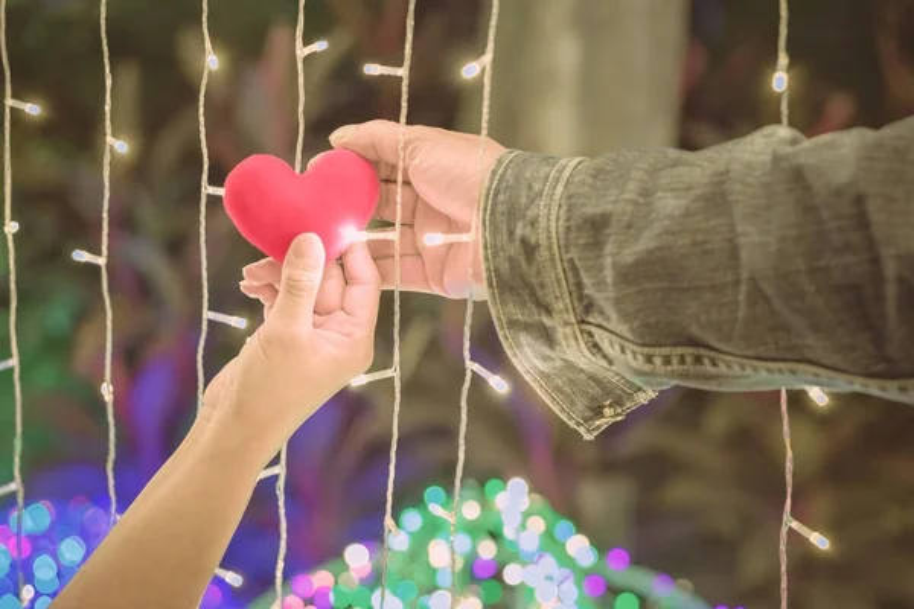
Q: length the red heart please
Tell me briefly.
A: Somewhere around 0.076 metres.
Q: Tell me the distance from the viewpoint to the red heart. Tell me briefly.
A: Approximately 0.607 metres.
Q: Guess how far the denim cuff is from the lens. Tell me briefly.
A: 0.562 metres from the camera.
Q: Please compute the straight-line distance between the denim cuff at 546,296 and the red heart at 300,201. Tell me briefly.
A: 0.136 metres
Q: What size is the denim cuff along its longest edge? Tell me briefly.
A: Roughly 0.137 metres.
